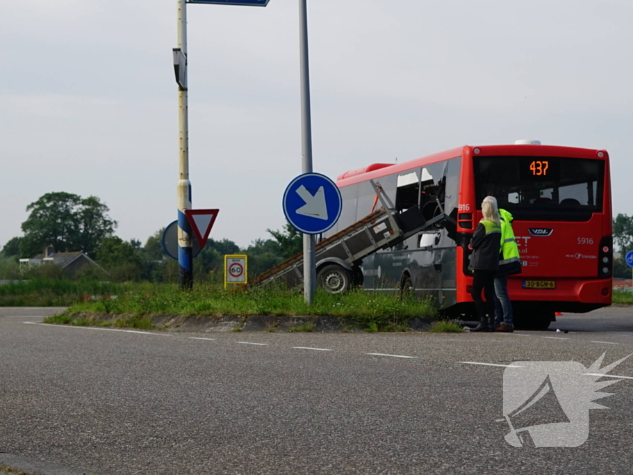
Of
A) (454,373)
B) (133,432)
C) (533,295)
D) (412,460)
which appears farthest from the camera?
(533,295)

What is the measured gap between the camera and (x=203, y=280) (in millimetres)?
18382

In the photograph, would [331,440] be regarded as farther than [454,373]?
No

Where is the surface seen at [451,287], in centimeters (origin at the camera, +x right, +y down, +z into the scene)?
(230, 85, 1555)

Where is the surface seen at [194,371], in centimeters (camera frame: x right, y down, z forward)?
(-114, 125, 848)

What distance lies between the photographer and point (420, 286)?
1654 cm

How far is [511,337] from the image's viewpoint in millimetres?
11731

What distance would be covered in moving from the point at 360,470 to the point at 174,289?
42.6 ft

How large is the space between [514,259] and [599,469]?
31.3ft

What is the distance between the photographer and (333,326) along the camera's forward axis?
1302 cm

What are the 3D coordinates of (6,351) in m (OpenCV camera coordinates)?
(-3.72, 1.37, 10.91)

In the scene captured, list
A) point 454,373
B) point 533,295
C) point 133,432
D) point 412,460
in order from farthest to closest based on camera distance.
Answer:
point 533,295
point 454,373
point 133,432
point 412,460

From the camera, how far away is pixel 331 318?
13.2 metres

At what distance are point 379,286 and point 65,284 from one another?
32.5 metres

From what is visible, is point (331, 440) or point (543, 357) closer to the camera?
point (331, 440)

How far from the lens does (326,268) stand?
1793 cm

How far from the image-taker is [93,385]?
25.1 ft

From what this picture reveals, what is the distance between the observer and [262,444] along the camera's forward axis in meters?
5.25

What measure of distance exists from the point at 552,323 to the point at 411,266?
426 cm

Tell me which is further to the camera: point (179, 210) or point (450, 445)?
point (179, 210)

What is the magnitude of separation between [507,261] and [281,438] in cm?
904

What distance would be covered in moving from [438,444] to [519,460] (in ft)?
1.77

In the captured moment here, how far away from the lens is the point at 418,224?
1712cm
